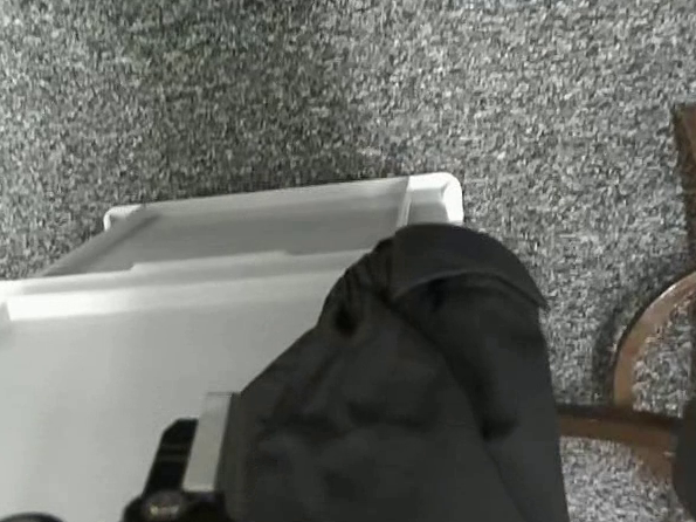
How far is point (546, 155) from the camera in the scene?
839 millimetres

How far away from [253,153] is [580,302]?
38.9cm

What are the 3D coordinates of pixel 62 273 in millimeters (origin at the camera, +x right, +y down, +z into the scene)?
(-247, 11, 678)

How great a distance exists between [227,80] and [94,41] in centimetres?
14.8

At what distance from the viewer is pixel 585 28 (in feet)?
2.63

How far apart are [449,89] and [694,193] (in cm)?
26.8

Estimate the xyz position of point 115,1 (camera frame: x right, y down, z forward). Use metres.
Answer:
(-0.241, -0.266, 0.836)

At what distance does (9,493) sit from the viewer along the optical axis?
1.154 ft

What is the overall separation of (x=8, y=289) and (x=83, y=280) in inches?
2.56

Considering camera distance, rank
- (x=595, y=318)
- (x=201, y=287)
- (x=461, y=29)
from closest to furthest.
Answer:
(x=201, y=287), (x=461, y=29), (x=595, y=318)

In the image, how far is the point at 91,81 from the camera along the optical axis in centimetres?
86.2

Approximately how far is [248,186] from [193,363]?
0.43 meters

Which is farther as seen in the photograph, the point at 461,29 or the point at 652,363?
the point at 652,363

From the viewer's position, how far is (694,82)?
807 millimetres

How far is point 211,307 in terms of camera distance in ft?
1.83

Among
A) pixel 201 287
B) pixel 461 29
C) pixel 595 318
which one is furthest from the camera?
pixel 595 318

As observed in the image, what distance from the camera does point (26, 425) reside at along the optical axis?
419 millimetres

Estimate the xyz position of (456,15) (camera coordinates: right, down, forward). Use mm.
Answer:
(104, -237, 809)

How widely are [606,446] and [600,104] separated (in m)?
0.39

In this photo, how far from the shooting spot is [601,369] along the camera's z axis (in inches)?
35.62

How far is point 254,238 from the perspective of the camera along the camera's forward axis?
2.420 ft

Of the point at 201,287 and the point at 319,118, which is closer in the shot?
the point at 201,287
